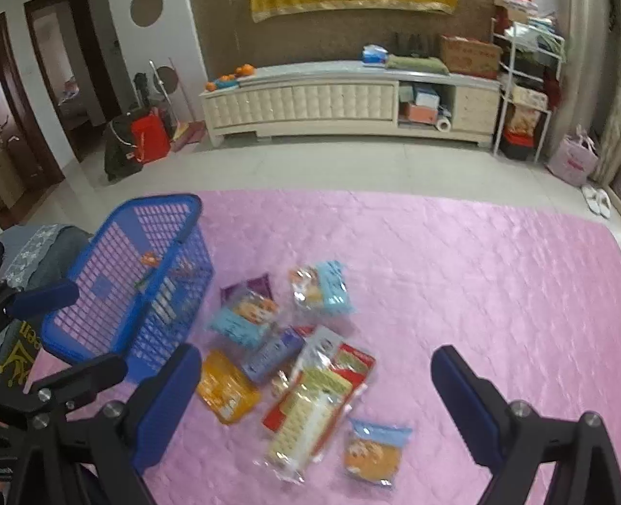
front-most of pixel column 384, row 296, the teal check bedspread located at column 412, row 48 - No teal check bedspread visible.
pixel column 554, row 196 z distance from camera - 1.108m.
depth to the small orange pack located at column 375, row 453 - 0.227m.
pixel of the long cracker pack - column 302, row 419
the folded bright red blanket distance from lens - Not in frame.
